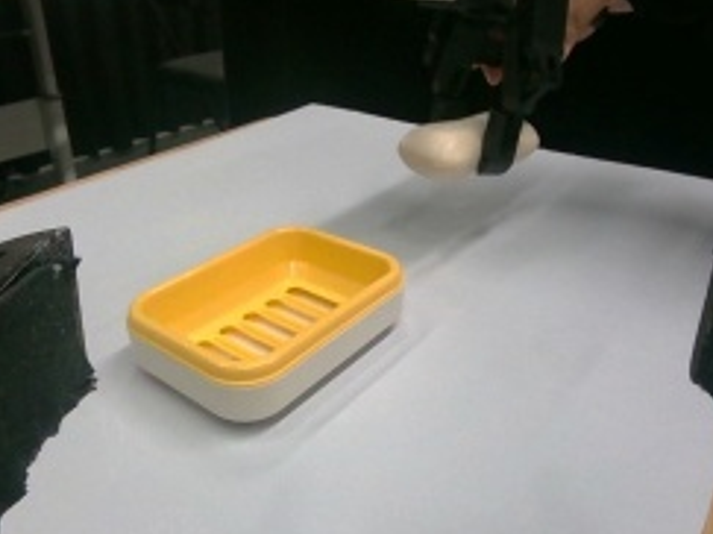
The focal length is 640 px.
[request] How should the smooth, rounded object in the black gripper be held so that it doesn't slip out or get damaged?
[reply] With a gentle, steady grip
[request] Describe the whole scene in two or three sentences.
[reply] A yellow and white soap dish sits on a pale tabletop. Behind it, a black gripper holds a smooth, cream-coloured, rounded object above the table. The background is dark, with a pole visible at the left.
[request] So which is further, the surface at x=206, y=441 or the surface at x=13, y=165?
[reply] The surface at x=13, y=165.
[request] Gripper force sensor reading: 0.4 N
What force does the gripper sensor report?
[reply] 0.4 N
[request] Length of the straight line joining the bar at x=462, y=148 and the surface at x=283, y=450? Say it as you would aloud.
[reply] Twenty-one centimetres.
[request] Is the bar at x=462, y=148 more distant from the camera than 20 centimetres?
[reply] Yep.
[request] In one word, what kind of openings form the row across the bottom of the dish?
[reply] Slots
